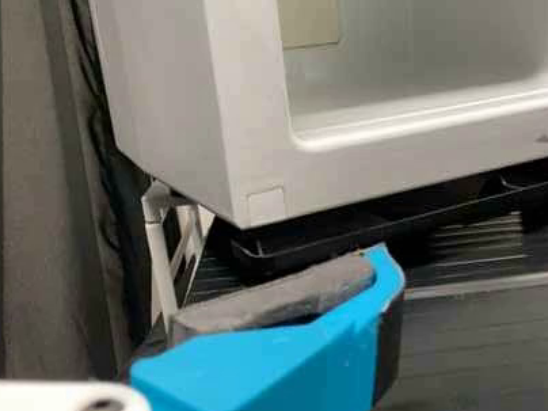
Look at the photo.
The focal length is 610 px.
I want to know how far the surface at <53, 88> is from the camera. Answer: I'd say 75.2cm.
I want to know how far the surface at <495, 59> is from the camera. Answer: I'd say 53.8cm.
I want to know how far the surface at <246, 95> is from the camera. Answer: I'd say 28.6cm.
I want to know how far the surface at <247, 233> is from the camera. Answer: I'd say 32.1cm.
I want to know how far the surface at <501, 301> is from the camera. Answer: I'd say 28.1cm.
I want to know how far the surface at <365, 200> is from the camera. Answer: I'd say 33.9cm.
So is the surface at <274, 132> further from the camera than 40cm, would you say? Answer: Nope
